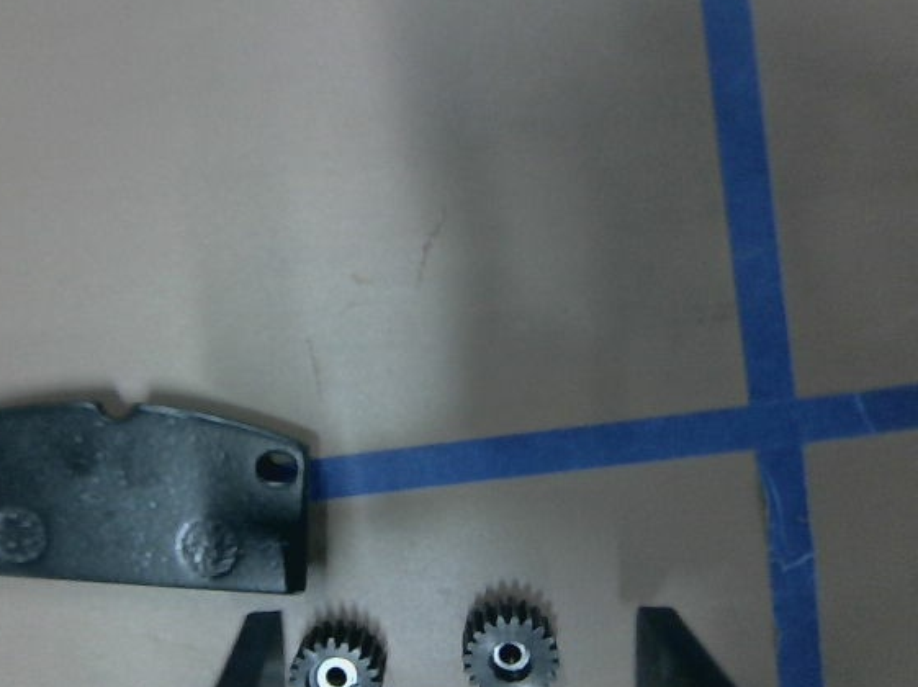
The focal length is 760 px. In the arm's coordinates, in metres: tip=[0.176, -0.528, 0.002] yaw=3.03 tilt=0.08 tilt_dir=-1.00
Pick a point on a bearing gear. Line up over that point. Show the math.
Bearing gear: pixel (509, 640)
Spot straight below the gripper: (456, 606)
Error right in the image ≈ 0.013 m
Error up in the image ≈ -0.006 m
Image right, in the arm's axes = (cos(yaw), sin(yaw)) = (cos(3.03), sin(3.03)) = (-0.994, 0.111)
Image up, in the arm's axes = (-sin(yaw), cos(yaw)) = (-0.111, -0.994)
Move = error right · image right + error up · image up = 0.013 · (-0.994, 0.111) + (-0.006) · (-0.111, -0.994) = (-0.012, 0.007) m
New position = tip + move = (0.176, -0.528) + (-0.012, 0.007) = (0.164, -0.521) m
Distance to move = √((-0.012)² + 0.007²) = 0.014 m
Lined up before the move (within 0.02 m)? 0.014 < 0.02, so yes
